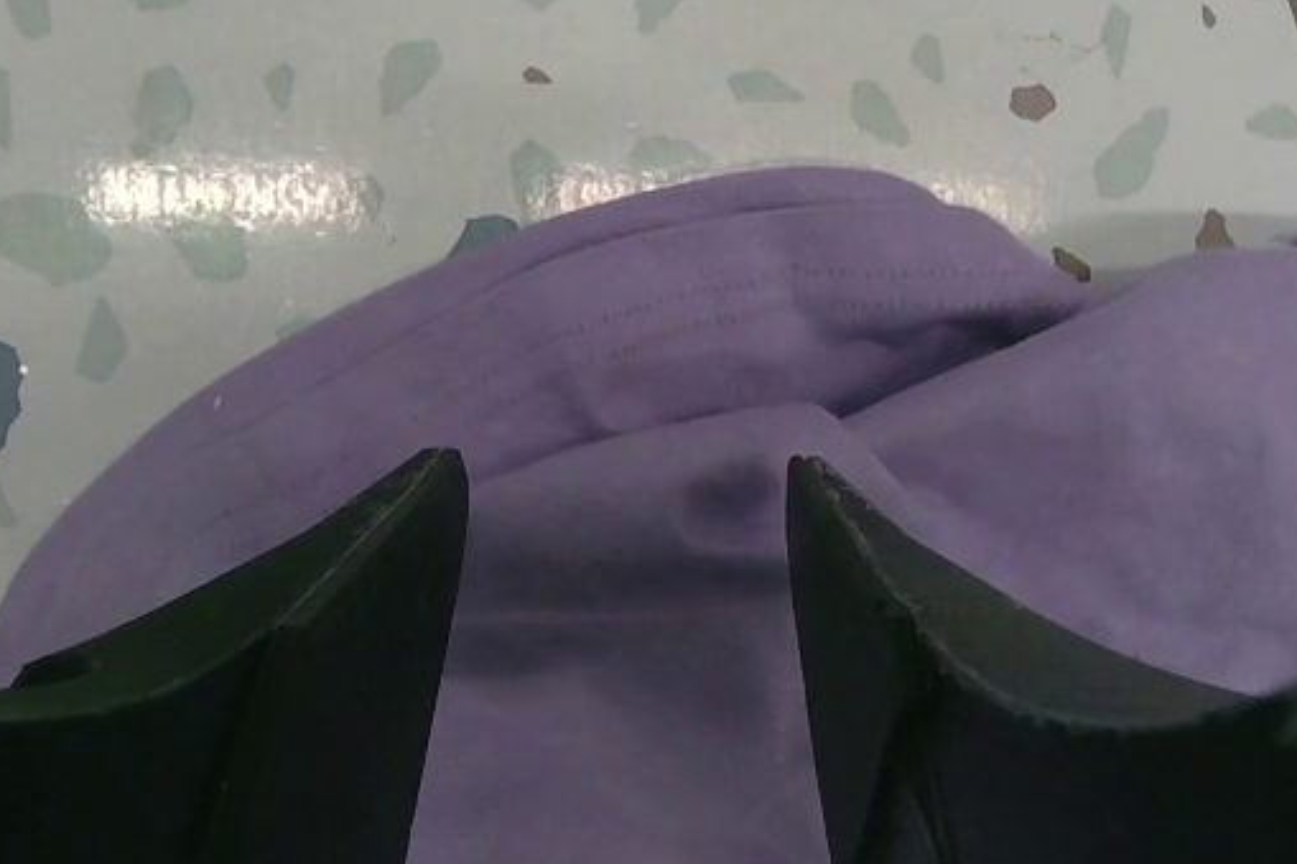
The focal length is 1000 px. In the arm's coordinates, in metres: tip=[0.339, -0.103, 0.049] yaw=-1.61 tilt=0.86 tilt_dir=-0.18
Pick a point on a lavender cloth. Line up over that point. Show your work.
Lavender cloth: pixel (1214, 467)
Where the gripper would land: (609, 456)
Gap right in the image ~ 0.105 m
Gap up in the image ~ -0.003 m
Image right, in the arm's axes = (cos(yaw), sin(yaw)) = (cos(-1.61), sin(-1.61)) = (-0.039, -0.999)
Image up, in the arm's axes = (-sin(yaw), cos(yaw)) = (0.999, -0.039)
Move = gap right * image right + gap up * image up = 0.105 * (-0.039, -0.999) + (-0.003) * (0.999, -0.039) = (-0.007, -0.105) m
New position = tip + move = (0.339, -0.103) + (-0.007, -0.105) = (0.332, -0.208) m
Distance to move = sqrt((-0.007)**2 + (-0.105)**2) = 0.105 m
Already lined up (within 0.02 m)? 0.105 >= 0.02, so no
